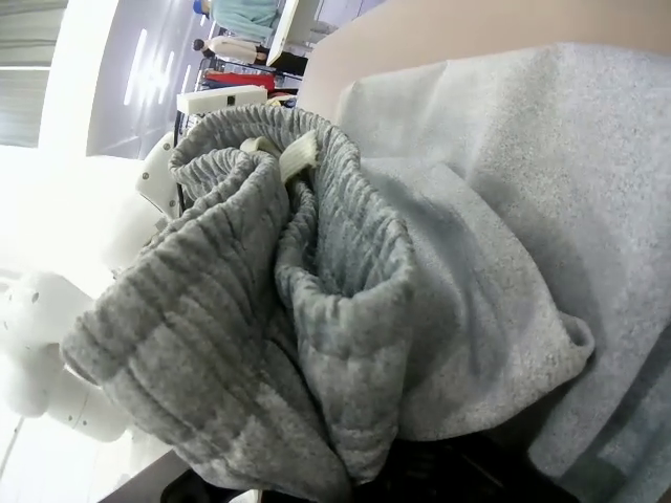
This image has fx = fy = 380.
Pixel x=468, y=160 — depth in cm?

18.0

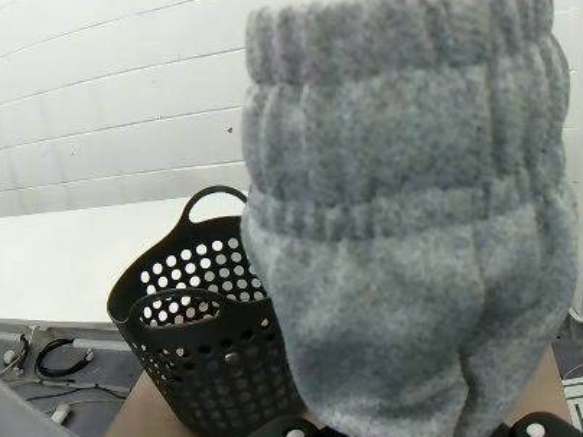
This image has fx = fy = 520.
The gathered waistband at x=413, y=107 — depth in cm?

6.8

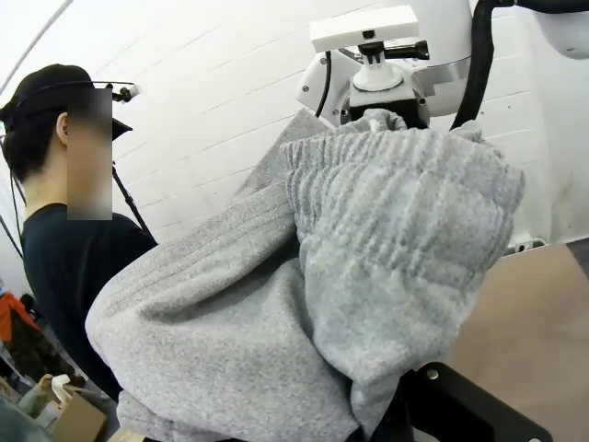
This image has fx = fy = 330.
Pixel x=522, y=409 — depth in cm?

40.2

